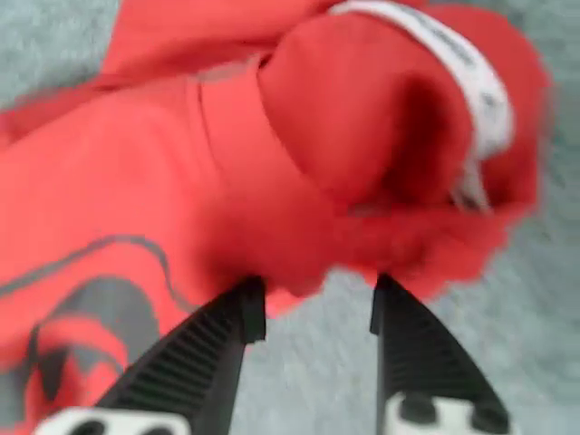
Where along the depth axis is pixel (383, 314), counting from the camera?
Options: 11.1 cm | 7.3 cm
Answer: 11.1 cm
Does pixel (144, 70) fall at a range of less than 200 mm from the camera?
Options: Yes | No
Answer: Yes
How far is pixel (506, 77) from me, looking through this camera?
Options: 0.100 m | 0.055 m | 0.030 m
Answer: 0.100 m
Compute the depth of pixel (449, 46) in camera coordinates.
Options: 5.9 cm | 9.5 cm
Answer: 9.5 cm
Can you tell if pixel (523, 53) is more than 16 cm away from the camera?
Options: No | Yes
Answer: No
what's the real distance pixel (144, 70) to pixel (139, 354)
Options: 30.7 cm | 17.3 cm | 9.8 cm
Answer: 9.8 cm
